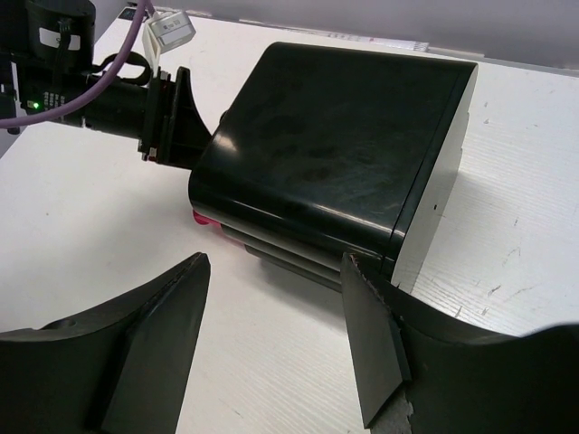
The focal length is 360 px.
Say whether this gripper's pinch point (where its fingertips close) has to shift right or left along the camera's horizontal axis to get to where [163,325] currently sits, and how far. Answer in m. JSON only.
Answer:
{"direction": "left", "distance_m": 0.028}

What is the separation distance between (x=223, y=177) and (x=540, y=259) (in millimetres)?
325

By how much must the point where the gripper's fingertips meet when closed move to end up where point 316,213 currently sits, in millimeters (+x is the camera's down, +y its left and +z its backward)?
(-23, -25, -105)

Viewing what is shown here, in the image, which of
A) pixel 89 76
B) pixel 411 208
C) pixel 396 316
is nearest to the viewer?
pixel 396 316

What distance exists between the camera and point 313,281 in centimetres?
42.1

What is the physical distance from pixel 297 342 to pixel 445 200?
8.97 inches

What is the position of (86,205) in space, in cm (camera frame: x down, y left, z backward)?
(-2.9, 35.1, -60.6)

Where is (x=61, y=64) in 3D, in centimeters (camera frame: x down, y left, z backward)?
(-13.8, 19.9, -30.5)

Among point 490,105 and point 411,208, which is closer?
point 411,208

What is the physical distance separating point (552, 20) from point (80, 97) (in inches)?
20.65

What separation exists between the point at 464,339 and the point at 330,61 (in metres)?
0.291

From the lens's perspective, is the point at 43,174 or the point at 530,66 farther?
the point at 43,174

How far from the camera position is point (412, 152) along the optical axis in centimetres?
24.6

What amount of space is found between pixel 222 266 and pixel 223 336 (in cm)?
9.1

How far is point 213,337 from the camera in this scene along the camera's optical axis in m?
0.436

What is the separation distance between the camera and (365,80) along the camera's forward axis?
0.937 feet

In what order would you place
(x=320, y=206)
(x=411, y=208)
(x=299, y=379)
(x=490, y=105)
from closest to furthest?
(x=411, y=208) → (x=320, y=206) → (x=299, y=379) → (x=490, y=105)

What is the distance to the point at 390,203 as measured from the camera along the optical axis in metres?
0.237

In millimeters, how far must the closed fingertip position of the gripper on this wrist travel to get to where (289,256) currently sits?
173

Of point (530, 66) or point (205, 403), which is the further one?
point (530, 66)

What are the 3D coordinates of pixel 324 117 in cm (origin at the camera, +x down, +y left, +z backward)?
(-8.4, -2.8, -28.4)

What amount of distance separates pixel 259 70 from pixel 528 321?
353 millimetres

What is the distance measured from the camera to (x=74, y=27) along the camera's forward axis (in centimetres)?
29.3

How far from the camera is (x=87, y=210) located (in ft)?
1.970

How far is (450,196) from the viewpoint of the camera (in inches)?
16.23

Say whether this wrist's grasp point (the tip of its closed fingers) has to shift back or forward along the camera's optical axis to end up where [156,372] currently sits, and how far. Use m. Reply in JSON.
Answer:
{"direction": "back", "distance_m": 0.058}

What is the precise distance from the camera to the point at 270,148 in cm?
28.8
